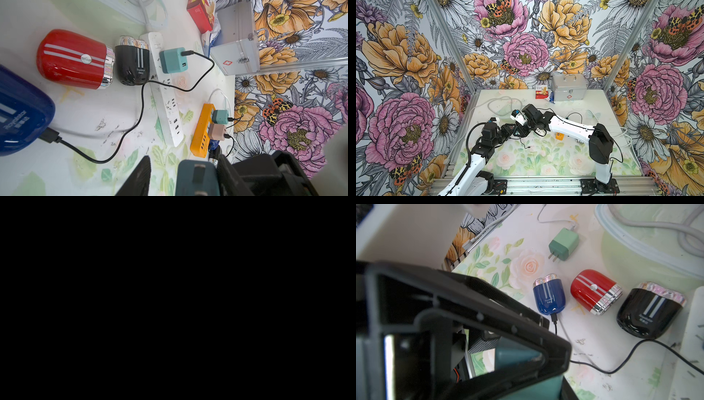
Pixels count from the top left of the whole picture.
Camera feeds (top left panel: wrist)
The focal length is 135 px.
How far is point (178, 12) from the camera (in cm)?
37.0
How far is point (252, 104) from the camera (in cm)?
83.4
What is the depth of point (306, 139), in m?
0.65
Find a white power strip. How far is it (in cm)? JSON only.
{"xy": [166, 95], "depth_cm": 27.0}
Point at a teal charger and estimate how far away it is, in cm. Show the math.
Position in the image: (171, 60)
Edges: (160, 63), (186, 58)
Span in pixels = √((186 - 160)² + (63 - 58)²) = 26 px
Physical span ≈ 5.0 cm
Depth = focal length × physical span / span in pixels = 135 × 5.0 / 26 = 26.0 cm
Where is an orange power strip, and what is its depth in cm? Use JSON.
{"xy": [200, 131], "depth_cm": 40.5}
